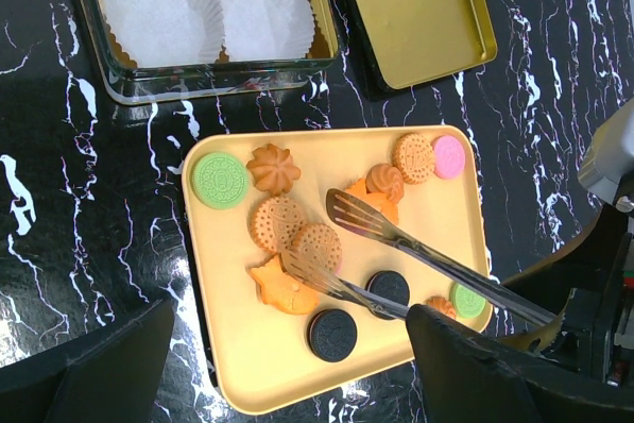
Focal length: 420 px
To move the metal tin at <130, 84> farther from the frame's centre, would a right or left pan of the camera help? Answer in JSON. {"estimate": "right"}
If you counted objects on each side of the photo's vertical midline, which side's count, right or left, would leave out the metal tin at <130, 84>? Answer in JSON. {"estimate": "right"}
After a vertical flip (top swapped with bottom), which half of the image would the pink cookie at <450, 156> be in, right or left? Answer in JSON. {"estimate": "right"}
